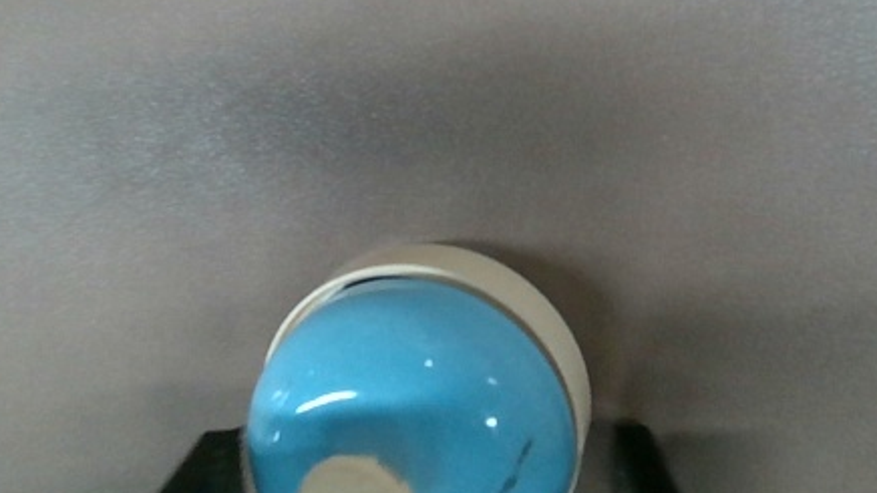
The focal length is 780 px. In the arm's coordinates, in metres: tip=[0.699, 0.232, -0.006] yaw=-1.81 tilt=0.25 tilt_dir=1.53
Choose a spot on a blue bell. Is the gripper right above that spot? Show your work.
Blue bell: pixel (423, 457)
Where the gripper would land: (426, 453)
Offset right in the image ≈ 0.012 m
Offset up in the image ≈ 0.020 m
Image right, in the arm's axes = (cos(yaw), sin(yaw)) = (cos(-1.81), sin(-1.81)) = (-0.237, -0.972)
Image up, in the arm's axes = (-sin(yaw), cos(yaw)) = (0.972, -0.237)
Move = offset right · image right + offset up · image up = 0.012 · (-0.237, -0.972) + 0.020 · (0.972, -0.237) = (0.017, -0.016) m
New position = tip + move = (0.699, 0.232) + (0.017, -0.016) = (0.716, 0.216) m
Length of the move = √(0.017² + (-0.016)²) = 0.023 m
Lined up (within 0.02 m)? 0.023 ≥ 0.02, so no
